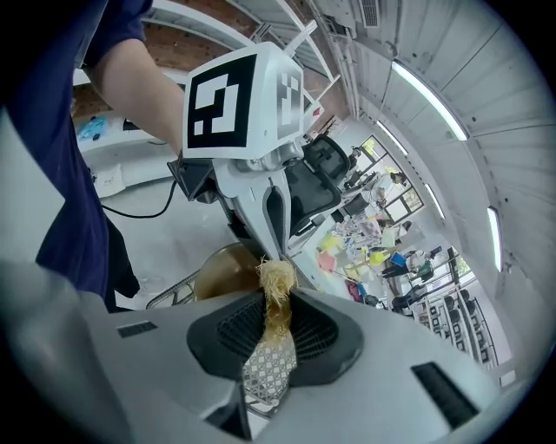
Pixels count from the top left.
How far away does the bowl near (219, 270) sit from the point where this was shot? 6.0 in
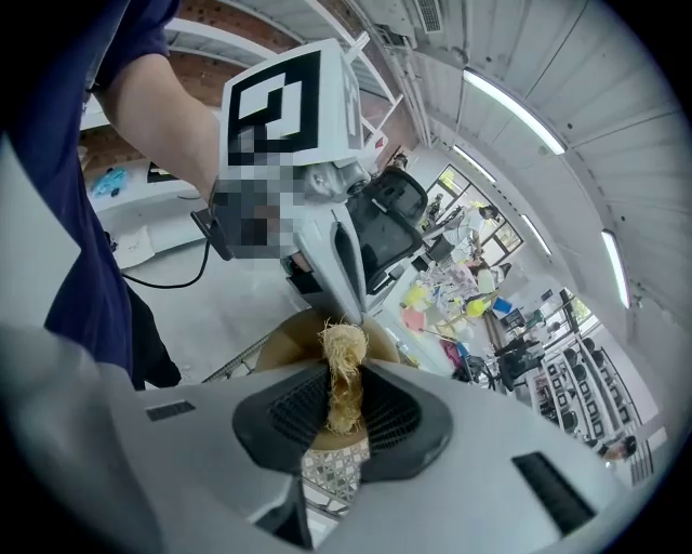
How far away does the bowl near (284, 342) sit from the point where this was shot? 5.4 in
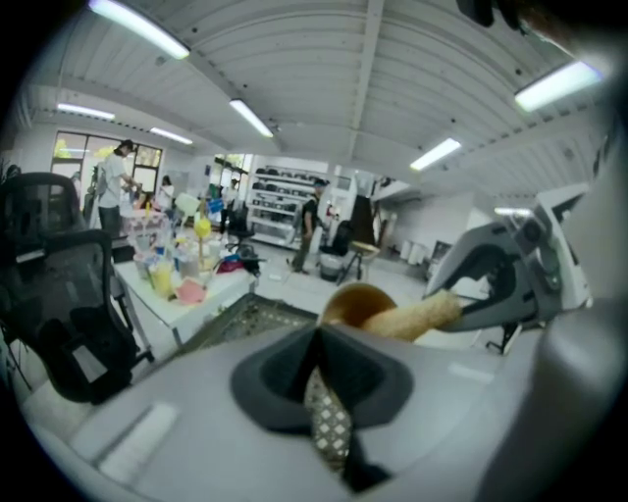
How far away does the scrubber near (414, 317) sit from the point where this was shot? 3.6 in
